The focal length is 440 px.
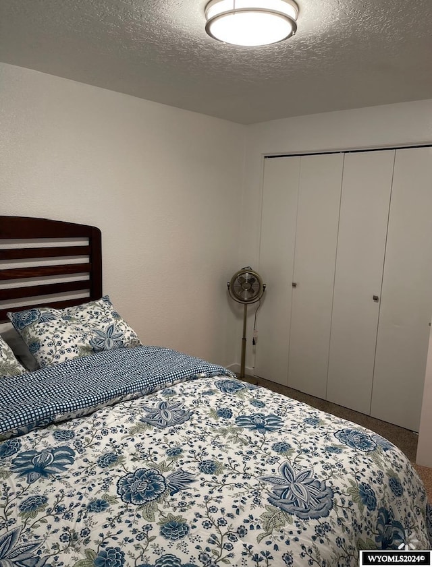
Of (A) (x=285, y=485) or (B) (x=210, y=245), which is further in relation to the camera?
(B) (x=210, y=245)

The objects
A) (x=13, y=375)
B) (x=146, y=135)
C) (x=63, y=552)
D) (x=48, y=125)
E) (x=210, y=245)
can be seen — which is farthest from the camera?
(x=210, y=245)

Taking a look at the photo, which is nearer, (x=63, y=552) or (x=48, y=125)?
(x=63, y=552)

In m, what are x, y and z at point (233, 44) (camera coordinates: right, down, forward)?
(0.08, -1.12, 2.06)

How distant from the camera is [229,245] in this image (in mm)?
4164

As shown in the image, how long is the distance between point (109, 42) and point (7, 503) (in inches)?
80.9

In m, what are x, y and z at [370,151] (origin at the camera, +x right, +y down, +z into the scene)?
(1.20, -1.03, 3.42)

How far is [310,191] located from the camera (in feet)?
12.3

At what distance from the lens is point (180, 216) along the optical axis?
12.1ft

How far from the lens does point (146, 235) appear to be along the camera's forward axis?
3.47 meters

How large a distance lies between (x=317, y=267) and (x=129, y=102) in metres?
2.00

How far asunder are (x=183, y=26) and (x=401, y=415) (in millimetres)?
3066

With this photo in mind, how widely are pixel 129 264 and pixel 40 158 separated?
99 centimetres

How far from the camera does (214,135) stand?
3.83 m

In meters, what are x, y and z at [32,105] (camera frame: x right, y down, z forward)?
(-1.13, -1.09, 2.70)

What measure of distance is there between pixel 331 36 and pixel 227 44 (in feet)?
1.63

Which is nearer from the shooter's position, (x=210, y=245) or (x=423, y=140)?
(x=423, y=140)

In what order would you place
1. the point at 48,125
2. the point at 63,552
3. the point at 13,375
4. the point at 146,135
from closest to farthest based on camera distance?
the point at 63,552 < the point at 13,375 < the point at 48,125 < the point at 146,135

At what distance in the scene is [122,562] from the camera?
4.04ft

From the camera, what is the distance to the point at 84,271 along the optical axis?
3084 mm

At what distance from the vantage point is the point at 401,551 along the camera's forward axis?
1601 mm

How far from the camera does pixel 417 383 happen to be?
3.33m

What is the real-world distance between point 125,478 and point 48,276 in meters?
1.75
